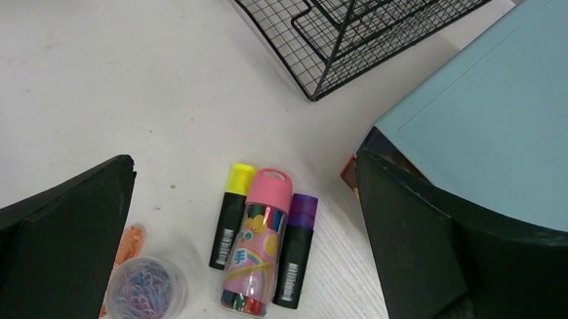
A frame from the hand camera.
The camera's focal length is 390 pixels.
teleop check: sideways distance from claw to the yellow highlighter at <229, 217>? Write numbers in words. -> Two centimetres left
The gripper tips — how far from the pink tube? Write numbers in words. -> Twenty-two centimetres
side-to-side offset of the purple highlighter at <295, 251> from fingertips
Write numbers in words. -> Four centimetres right
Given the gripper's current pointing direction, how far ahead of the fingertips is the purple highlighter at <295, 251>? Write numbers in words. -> Five centimetres
